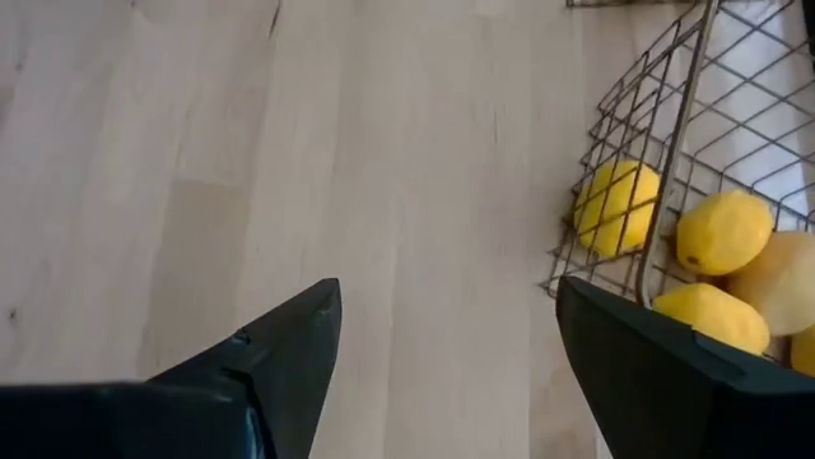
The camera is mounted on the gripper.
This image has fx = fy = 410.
Does the gripper move toward the lemon basket at (703, 126) when it travels right? Write 1 for yes and 0 for no.
Answer:
1
Say right or left: where are the gripper jaws relative to the yellow lemon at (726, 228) in the photo?
Answer:
Left.
As seen in this image, should the gripper go down or up to line up with the lemon basket at (703, 126)?
Answer:
Up.
